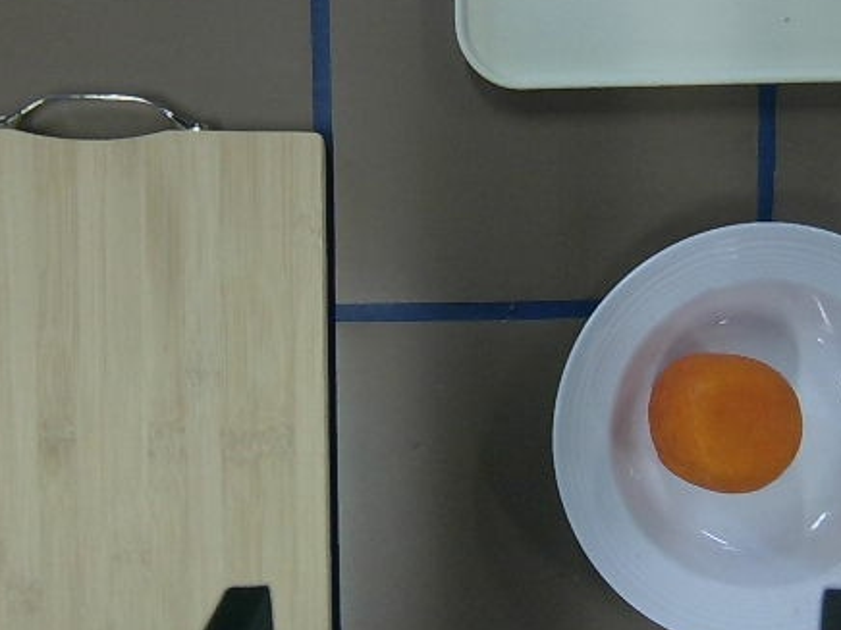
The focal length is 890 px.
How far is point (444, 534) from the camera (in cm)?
50.1
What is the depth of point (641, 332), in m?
0.47
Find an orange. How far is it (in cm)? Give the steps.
Location: (724, 411)
Edges: (649, 422), (801, 422)
Apparent size = 801 - 649 = 152 px
Actual size: about 7.9 cm
Distance from the camera = focal length * actual size / apparent size = 890 * 7.9 / 152 = 46.3 cm
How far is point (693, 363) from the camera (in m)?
0.48
